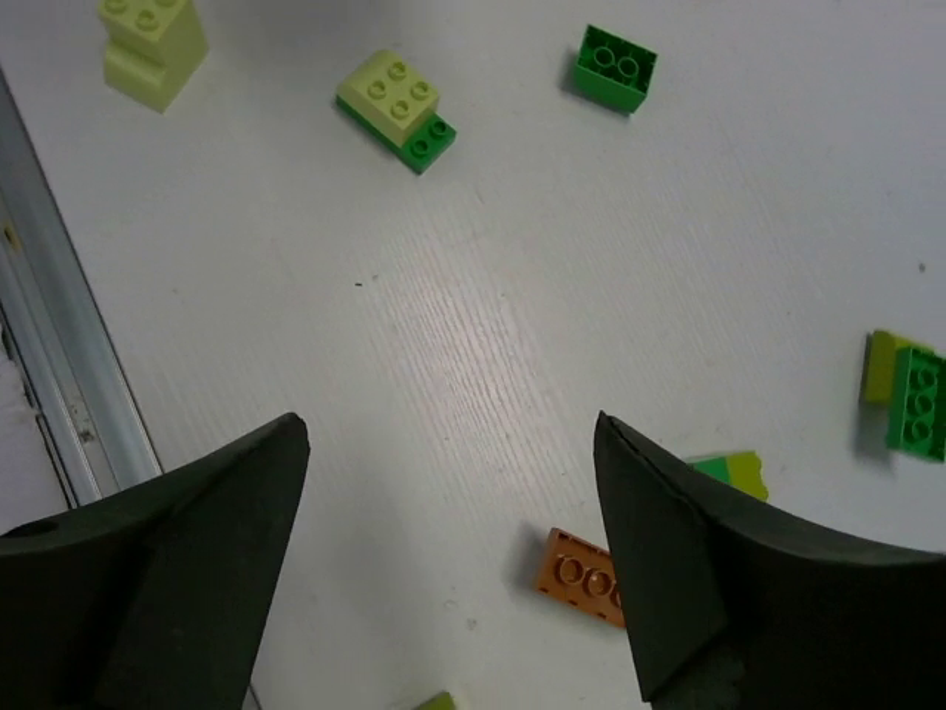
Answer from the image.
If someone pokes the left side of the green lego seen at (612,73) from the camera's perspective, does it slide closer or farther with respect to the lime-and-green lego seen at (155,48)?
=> farther
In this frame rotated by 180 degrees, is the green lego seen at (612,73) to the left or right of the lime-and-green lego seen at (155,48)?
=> left
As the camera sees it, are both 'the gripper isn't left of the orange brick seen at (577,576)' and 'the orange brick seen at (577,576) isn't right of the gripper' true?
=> no
